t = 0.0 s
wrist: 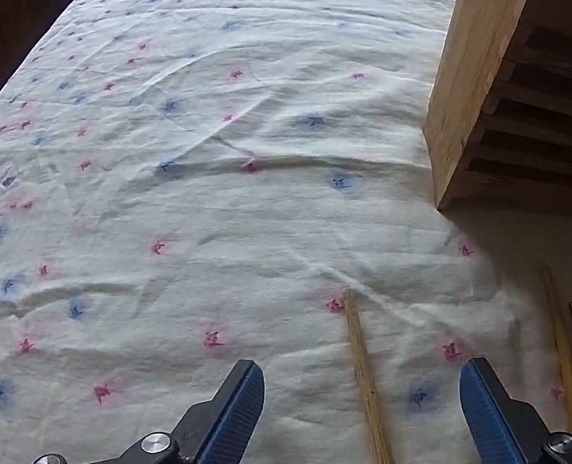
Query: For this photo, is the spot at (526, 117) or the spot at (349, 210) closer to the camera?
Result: Should be the spot at (526, 117).
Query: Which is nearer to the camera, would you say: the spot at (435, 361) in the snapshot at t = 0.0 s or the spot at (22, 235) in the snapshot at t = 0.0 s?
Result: The spot at (435, 361) in the snapshot at t = 0.0 s, I think.
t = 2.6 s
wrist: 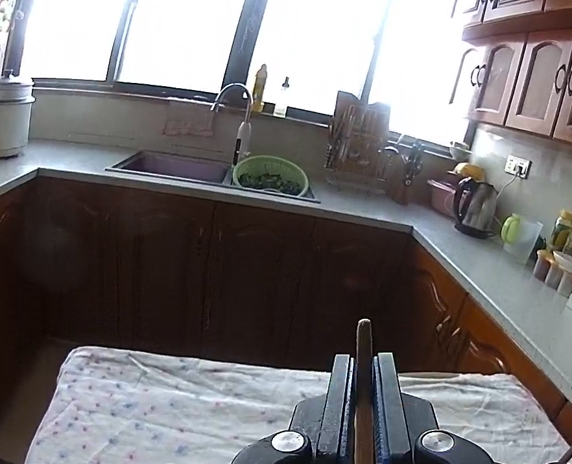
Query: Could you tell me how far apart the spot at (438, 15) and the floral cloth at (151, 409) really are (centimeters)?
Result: I get 220.3 centimetres.
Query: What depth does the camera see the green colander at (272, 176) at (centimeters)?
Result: Approximately 165.0 centimetres.
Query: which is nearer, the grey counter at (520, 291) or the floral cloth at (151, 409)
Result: The floral cloth is closer.
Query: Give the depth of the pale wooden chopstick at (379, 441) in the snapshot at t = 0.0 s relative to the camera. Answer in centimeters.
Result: 11.6 centimetres or so.
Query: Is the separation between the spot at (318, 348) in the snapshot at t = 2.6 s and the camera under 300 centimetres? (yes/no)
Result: yes
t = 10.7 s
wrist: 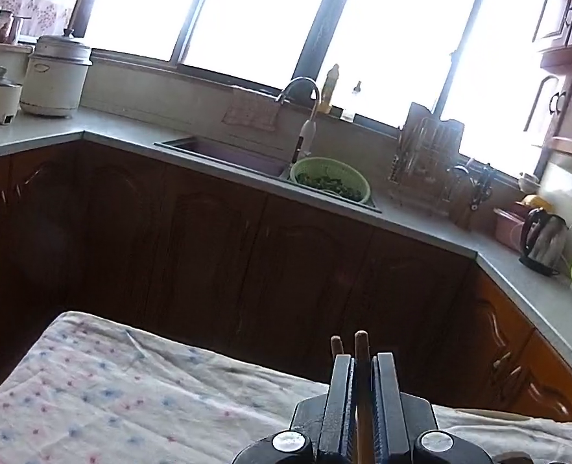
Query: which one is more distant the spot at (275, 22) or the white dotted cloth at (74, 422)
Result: Probably the spot at (275, 22).
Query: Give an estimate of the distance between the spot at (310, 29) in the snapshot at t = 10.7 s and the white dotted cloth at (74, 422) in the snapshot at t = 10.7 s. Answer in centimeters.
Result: Just about 189.8 centimetres.
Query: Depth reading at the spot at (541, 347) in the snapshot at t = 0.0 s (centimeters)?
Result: Its depth is about 13.1 centimetres.
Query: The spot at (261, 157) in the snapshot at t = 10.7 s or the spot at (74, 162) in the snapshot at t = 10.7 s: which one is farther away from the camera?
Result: I think the spot at (261, 157) in the snapshot at t = 10.7 s.
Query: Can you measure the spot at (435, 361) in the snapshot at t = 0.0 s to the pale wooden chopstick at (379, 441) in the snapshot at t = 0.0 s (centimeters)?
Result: That's roughly 3.6 centimetres.
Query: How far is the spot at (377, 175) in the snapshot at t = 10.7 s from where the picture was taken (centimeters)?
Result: Maybe 173.3 centimetres.
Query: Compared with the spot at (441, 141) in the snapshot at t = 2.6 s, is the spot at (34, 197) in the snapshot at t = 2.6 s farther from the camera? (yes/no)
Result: no
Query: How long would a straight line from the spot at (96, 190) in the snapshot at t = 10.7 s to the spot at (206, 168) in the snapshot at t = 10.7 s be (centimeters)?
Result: About 42.1 centimetres, straight-line.
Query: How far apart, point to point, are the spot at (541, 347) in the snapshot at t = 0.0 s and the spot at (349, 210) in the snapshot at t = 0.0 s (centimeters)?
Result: 9.9 centimetres or so.
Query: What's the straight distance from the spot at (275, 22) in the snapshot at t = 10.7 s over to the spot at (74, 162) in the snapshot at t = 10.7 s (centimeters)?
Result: Best guess: 116.4 centimetres.
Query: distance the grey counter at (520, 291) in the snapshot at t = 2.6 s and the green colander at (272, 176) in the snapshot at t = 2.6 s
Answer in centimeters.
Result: I get 105.5 centimetres.
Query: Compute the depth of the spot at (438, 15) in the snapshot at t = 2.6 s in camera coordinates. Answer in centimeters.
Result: Looks like 184.5 centimetres.
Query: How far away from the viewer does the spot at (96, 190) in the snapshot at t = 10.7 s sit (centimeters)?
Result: Close to 129.3 centimetres.
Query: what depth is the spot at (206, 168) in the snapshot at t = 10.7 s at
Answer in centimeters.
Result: Looks like 124.0 centimetres.
